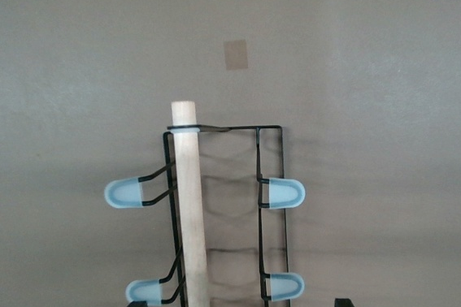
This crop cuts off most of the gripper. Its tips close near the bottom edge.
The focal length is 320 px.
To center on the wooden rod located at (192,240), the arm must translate left.
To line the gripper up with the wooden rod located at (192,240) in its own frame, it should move 1.3 inches left and 1.1 inches up.
